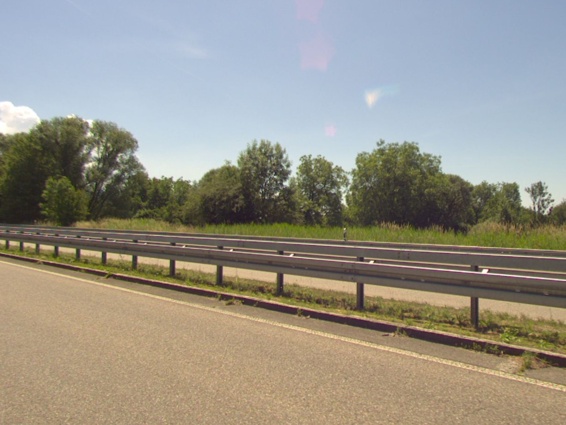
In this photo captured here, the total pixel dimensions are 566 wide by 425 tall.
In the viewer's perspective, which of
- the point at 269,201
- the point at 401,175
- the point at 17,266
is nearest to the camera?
the point at 17,266

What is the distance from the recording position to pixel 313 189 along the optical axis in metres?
71.8

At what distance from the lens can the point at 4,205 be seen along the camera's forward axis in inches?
3067

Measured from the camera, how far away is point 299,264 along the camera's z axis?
27.1 ft

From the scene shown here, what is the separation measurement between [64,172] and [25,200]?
673cm

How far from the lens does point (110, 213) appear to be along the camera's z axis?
83860 mm

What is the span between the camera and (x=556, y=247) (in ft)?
65.4

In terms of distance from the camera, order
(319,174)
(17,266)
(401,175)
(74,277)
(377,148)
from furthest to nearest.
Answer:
(319,174) > (377,148) > (401,175) > (17,266) > (74,277)

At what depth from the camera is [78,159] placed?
81206 millimetres

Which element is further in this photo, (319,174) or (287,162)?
(319,174)

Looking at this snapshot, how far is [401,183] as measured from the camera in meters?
54.2

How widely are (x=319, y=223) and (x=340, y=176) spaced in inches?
296

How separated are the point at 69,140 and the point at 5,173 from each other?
1290 centimetres

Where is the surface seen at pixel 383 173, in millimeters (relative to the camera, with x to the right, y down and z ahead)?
(11515, -4325, 54408)

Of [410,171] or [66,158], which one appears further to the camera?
[66,158]

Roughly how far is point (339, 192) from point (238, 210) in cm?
3169

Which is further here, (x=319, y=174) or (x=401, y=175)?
(x=319, y=174)

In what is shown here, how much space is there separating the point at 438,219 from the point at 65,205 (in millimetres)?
44312

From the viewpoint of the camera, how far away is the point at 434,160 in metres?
58.9

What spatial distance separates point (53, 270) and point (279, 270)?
8881mm

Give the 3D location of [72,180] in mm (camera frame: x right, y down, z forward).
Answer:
(-31203, -4681, 77200)

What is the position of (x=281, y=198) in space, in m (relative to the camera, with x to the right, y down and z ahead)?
(-0.07, -1.18, 42.06)

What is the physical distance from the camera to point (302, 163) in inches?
2929
